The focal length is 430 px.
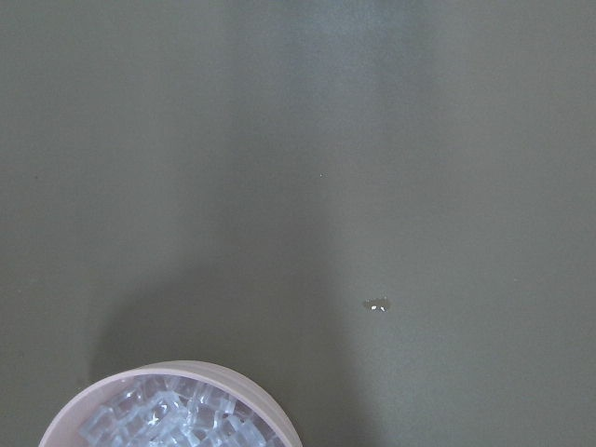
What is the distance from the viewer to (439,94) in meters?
0.344

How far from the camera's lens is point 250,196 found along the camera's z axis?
0.367 m

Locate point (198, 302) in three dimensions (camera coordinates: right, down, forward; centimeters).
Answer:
(-8.7, 7.0, 37.5)

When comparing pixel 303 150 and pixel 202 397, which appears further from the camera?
pixel 303 150

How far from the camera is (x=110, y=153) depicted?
383 millimetres

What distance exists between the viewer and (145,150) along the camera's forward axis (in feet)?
1.241

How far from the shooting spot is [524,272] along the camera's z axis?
13.34 inches

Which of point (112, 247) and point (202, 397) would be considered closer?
point (202, 397)

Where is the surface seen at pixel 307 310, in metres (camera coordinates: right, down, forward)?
(0.007, 0.075, 0.363)

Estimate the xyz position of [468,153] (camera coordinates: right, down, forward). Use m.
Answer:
(0.135, -0.055, 0.342)

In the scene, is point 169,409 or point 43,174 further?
point 43,174

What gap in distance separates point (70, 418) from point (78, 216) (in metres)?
0.172

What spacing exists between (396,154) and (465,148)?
0.176ft

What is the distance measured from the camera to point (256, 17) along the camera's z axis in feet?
1.191

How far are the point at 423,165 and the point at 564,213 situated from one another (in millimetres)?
114

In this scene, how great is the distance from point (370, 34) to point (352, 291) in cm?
21.1

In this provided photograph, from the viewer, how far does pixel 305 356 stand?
14.32 inches

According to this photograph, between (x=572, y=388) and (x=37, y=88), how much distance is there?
1.707ft

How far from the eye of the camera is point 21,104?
393 millimetres

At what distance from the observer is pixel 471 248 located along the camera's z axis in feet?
1.127

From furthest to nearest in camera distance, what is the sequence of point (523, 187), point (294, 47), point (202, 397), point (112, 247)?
point (112, 247) → point (294, 47) → point (523, 187) → point (202, 397)

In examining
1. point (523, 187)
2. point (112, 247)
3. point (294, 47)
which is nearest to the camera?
point (523, 187)

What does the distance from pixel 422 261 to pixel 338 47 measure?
7.42 inches
